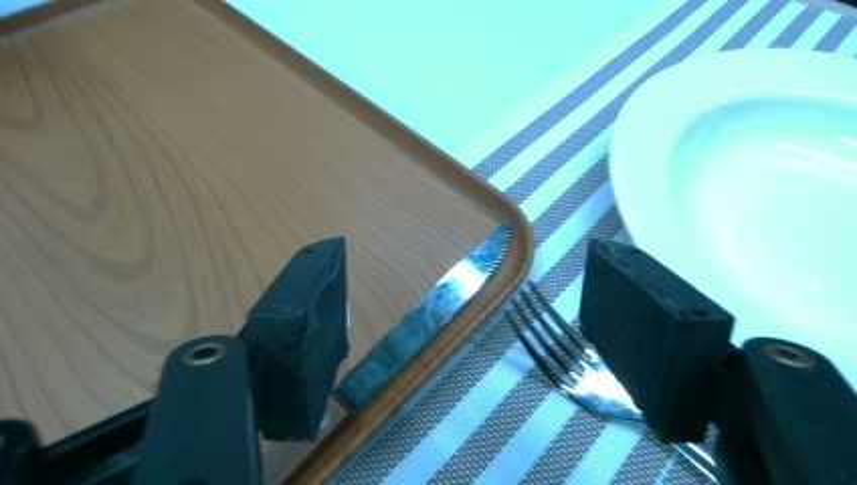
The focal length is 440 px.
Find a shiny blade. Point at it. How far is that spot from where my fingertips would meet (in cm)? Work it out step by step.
Where the fingertips would meet: at (462, 267), depth ≈ 11.2 cm
Shiny blade: at (429, 316), depth ≈ 18.1 cm
Forward = object depth - fingertip depth = 18.1 - 11.2 = 6.9 cm
Right of the fingertips ≈ -0.8 cm
Down from the fingertips ≈ 2.4 cm
Straight-line distance = √(forward² + right² + down²) = √(6.9² + (-0.8)² + 2.4²) = 7.3 cm
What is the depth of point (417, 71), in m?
0.288
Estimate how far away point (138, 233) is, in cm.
21.0
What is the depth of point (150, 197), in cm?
22.3
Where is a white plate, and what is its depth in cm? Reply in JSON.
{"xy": [732, 148], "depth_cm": 22.8}
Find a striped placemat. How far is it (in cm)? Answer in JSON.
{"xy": [490, 429], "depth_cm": 16.3}
